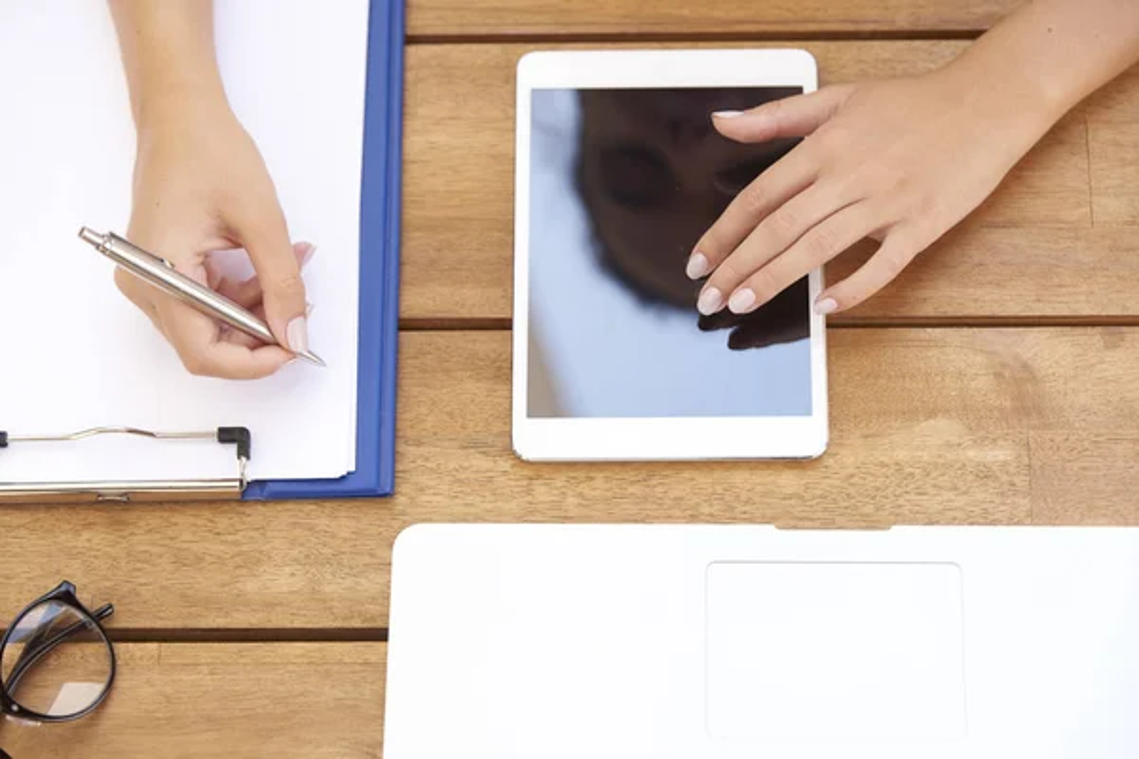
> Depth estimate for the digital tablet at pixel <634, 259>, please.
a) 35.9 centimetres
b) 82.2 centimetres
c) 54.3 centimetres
b)
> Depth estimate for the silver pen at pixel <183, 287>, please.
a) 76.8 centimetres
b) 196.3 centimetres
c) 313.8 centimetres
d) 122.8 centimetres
a)
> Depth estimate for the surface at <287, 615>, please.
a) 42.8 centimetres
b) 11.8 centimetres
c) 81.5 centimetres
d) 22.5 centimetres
c)
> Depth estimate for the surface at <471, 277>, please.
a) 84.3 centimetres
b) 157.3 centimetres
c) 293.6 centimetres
a)
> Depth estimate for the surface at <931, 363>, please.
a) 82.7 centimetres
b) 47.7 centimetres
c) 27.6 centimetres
a)
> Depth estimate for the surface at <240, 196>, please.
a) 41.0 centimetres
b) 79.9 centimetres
b)
